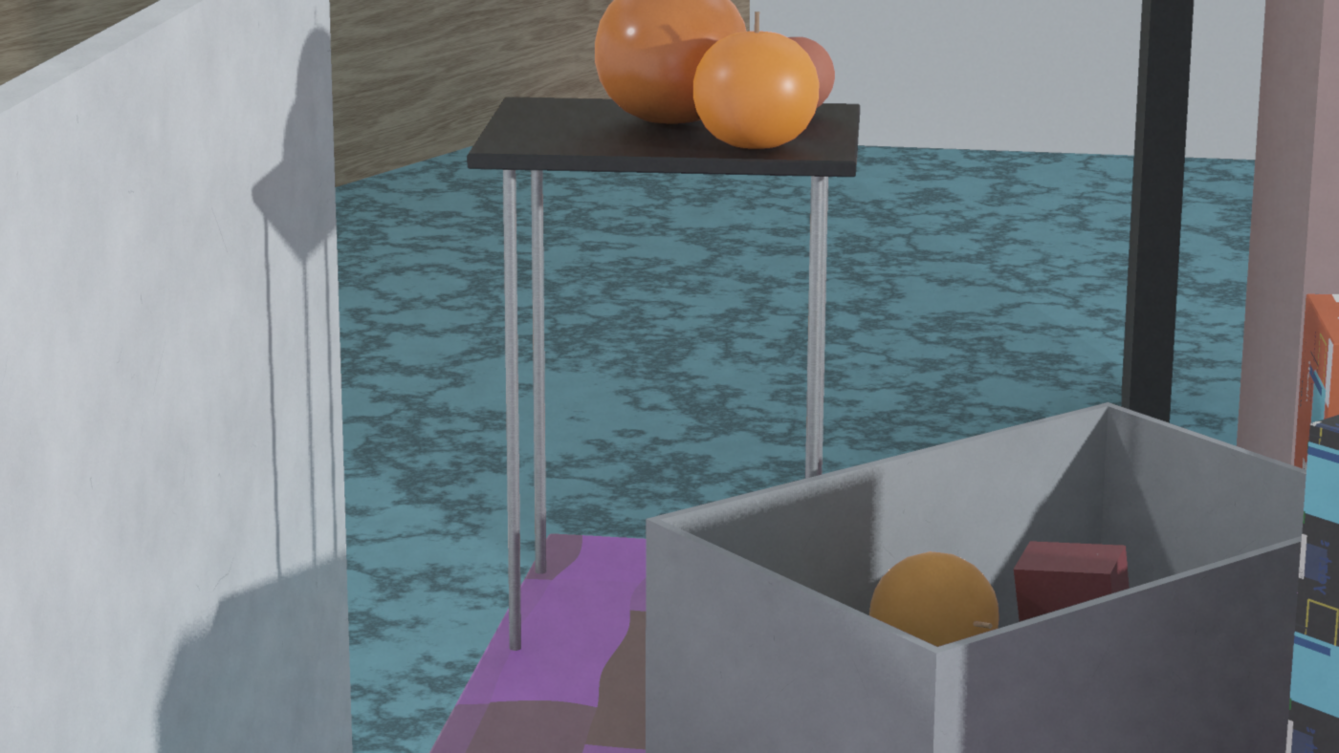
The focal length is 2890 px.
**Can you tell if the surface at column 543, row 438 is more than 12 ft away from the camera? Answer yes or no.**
No

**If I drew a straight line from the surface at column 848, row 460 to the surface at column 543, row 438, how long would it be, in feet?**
8.1 ft

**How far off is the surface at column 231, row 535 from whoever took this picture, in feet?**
4.8 ft

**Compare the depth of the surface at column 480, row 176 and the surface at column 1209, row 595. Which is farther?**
The surface at column 480, row 176

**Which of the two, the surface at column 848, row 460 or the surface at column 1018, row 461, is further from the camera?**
The surface at column 848, row 460

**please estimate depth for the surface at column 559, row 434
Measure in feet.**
13.6 ft

